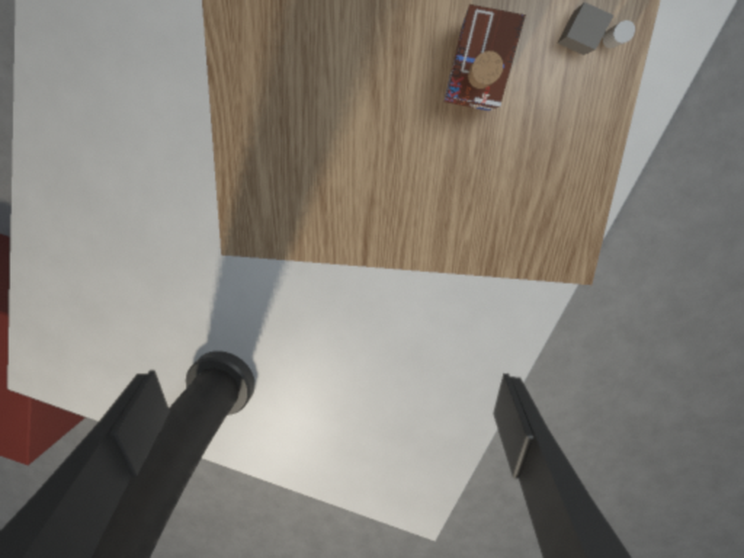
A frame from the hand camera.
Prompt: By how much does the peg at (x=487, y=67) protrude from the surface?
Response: 31 mm

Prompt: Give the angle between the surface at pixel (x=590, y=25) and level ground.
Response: 0°

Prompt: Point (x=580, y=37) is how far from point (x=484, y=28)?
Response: 97 mm

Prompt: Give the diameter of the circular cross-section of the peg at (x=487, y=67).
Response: 23 mm

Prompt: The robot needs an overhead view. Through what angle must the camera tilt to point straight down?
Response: 20°

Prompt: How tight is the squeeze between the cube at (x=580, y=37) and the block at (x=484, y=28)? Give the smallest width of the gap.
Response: 46 mm

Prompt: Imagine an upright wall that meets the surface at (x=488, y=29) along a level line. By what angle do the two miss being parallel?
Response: 90°

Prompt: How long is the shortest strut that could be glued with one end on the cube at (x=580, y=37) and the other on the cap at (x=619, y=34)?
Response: 7 mm

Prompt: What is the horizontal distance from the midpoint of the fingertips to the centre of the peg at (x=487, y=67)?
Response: 139 mm

